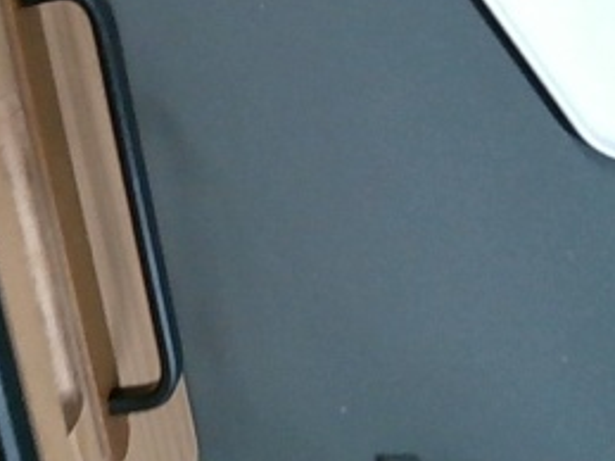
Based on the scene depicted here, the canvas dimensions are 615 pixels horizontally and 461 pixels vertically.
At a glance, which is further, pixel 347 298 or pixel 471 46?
pixel 347 298

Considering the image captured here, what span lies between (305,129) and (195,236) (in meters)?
0.081

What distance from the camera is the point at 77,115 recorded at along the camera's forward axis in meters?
0.365

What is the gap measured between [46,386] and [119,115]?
0.106m

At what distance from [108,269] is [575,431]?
0.854ft

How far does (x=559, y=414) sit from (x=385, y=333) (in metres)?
0.095

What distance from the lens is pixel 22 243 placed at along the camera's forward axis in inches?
11.72

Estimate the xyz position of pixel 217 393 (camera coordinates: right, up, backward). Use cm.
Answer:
(-5.1, -8.8, -50.7)

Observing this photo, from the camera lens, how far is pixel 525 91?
45.0cm

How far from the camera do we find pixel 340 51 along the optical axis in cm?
44.8

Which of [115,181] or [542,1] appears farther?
[542,1]

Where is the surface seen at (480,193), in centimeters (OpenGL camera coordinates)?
(8.2, 1.9, -46.5)

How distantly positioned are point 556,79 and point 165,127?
0.619 ft

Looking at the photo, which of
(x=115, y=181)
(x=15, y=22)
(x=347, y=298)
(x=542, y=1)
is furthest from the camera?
(x=347, y=298)

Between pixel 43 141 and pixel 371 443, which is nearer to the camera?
pixel 43 141

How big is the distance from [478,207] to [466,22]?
0.090 metres

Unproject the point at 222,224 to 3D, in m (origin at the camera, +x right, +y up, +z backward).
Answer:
(-0.045, 0.003, -0.477)

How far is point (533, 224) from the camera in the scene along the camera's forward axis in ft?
1.538

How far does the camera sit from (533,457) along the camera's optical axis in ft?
1.654

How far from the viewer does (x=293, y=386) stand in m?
0.501

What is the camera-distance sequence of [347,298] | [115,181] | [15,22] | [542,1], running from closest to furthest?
[15,22], [115,181], [542,1], [347,298]

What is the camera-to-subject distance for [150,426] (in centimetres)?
42.2

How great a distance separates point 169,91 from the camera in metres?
0.458
